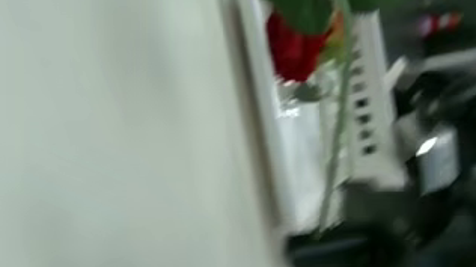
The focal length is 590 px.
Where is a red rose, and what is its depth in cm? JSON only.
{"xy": [289, 55], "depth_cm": 71.3}
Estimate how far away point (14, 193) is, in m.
0.414
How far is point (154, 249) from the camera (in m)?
0.544
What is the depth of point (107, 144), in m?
0.504
